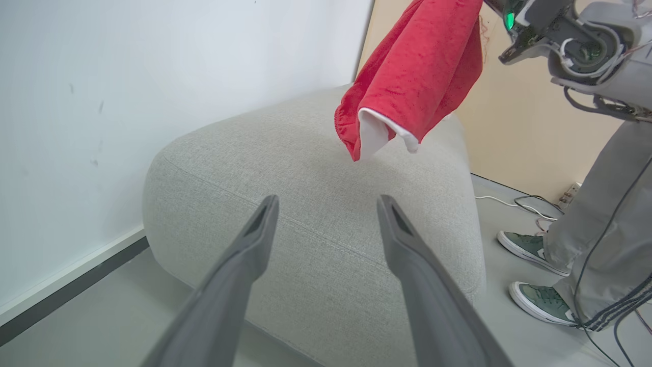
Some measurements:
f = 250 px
Operator: The white-edged red garment near (412, 76) to the grey sofa near (316, 204), how far? No need to be exact.
Robot: roughly 19 cm
Operator: The surface at (552, 203) or the white-edged red garment near (412, 76), farther from camera?
Robot: the surface at (552, 203)
Operator: Tell me the distance between the camera and the surface at (526, 103). No need to be exact.
Robot: roughly 129 cm
Operator: Of the two, the surface at (507, 183) and the grey sofa near (316, 204), which one is farther back?
Robot: the surface at (507, 183)
Operator: Ranking the surface at (410, 135) and the surface at (561, 323) by distance from the camera, which comes out farther?
Robot: the surface at (561, 323)
Operator: Please compute the straight-line distance between the surface at (526, 103) and the surface at (532, 349). No need to be exact.
Robot: roughly 125 cm
Operator: Please report the distance between the lens and the surface at (81, 261). No need to be exact.
Robot: roughly 44 cm
